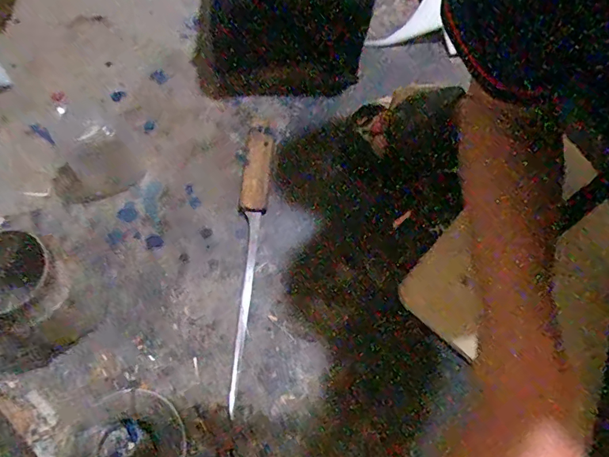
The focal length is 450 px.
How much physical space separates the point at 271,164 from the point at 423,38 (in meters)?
0.313

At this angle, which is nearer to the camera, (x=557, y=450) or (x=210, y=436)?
(x=557, y=450)

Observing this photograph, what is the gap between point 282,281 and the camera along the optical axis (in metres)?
0.530

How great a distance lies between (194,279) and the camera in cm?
52.3

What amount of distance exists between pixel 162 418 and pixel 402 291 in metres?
0.291

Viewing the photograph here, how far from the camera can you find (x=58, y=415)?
460 millimetres

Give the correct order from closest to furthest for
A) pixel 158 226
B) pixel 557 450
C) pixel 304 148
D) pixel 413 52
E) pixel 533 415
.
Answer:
pixel 557 450 → pixel 533 415 → pixel 158 226 → pixel 304 148 → pixel 413 52

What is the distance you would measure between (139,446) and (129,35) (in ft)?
1.661

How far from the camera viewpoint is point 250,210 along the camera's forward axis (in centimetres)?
55.2

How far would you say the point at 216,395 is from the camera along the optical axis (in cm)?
47.6

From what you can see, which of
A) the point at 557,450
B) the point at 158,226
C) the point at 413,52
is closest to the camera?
the point at 557,450

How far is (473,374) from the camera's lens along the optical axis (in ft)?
1.560

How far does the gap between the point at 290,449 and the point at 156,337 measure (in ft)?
0.613

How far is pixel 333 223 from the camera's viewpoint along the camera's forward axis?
565 millimetres

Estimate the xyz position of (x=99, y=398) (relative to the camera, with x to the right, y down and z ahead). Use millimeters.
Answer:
(-211, 175, 464)

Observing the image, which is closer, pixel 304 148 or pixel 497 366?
pixel 497 366

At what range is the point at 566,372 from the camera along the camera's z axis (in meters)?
0.445

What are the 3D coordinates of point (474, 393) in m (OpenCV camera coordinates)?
(0.177, 0.173, 0.470)

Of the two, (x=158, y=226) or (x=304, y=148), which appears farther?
(x=304, y=148)

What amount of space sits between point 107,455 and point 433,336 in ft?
1.162

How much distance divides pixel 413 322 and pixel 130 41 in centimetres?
52.2

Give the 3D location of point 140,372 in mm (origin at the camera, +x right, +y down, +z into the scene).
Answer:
(-175, 154, 480)

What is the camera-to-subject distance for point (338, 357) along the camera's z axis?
496 millimetres
